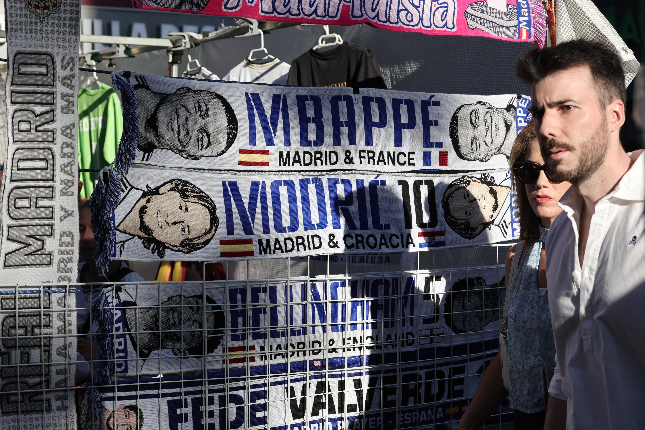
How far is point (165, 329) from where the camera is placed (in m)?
1.90

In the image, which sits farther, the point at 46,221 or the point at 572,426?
the point at 46,221

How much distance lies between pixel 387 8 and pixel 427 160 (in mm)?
697

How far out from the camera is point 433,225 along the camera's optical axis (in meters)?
2.32

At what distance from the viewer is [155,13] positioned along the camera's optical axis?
5891 millimetres

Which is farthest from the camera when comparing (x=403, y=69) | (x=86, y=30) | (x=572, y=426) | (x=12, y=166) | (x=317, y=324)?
(x=86, y=30)

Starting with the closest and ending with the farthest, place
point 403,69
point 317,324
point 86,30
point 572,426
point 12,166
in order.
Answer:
point 572,426, point 12,166, point 317,324, point 403,69, point 86,30

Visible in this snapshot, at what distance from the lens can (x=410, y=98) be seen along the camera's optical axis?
233 centimetres

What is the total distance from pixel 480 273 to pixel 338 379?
81cm

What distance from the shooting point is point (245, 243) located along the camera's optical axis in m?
2.02

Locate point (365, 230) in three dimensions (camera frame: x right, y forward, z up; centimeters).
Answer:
(18, 221, -6)

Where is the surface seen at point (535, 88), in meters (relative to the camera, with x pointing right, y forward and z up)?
(0.58, 1.43, 0.35)

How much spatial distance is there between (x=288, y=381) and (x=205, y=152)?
0.93m

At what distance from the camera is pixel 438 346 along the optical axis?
2.27m

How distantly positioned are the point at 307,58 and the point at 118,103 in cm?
205

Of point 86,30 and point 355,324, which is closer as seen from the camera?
point 355,324

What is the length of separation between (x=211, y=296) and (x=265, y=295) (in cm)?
21

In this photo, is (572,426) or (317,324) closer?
(572,426)

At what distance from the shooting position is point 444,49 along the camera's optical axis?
321 cm

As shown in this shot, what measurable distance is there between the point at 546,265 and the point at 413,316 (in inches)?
32.0

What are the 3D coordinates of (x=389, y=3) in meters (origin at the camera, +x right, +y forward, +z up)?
(0.30, 2.31, 0.94)

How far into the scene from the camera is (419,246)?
2283 mm

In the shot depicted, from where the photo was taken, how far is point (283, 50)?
3.99 m
